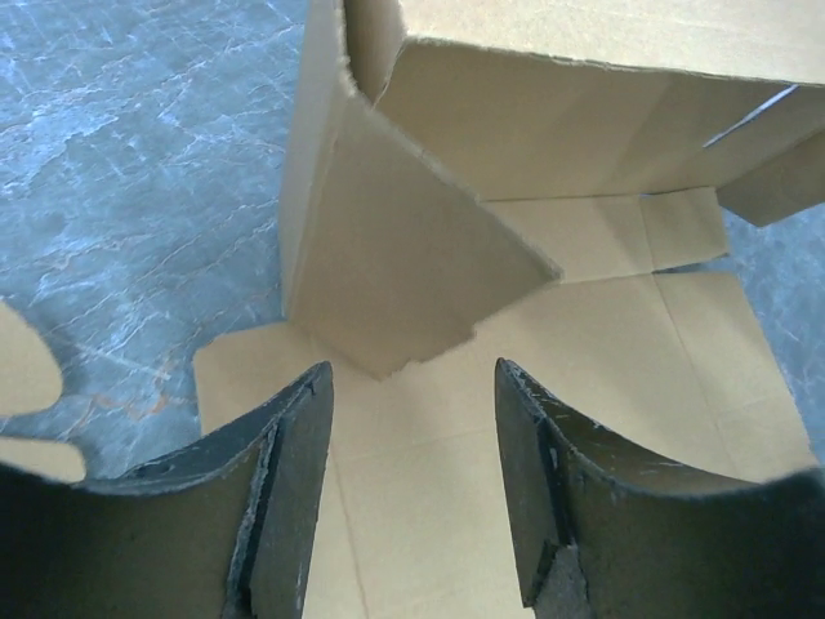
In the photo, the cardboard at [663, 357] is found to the right of the gripper.
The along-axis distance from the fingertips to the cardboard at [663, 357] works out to 112 mm.
